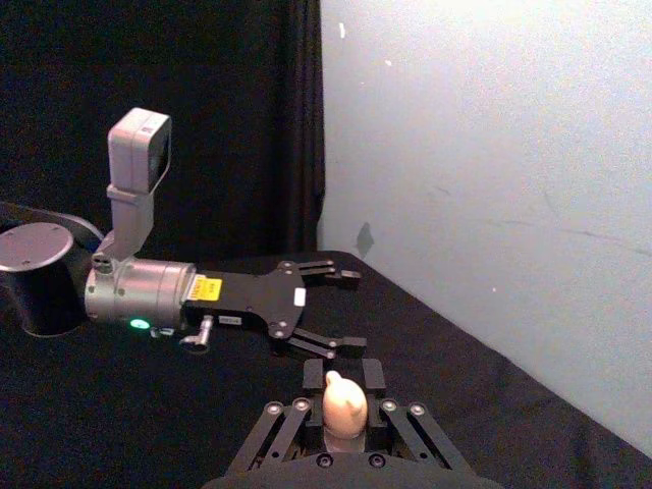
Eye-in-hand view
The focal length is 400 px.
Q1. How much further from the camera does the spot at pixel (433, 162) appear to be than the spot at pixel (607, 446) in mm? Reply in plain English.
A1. Something like 235 millimetres.

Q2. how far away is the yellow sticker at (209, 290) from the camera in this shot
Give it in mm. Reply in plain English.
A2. That's 332 millimetres.

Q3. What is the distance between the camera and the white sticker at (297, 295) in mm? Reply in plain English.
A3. Around 339 millimetres.

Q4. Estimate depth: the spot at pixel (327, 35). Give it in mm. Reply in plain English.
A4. It's roughly 865 millimetres from the lens.

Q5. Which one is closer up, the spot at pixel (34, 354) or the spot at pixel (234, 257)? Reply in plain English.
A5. The spot at pixel (34, 354) is the nearer one.

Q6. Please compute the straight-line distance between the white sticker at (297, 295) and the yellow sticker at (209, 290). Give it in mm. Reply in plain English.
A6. Just about 74 millimetres.

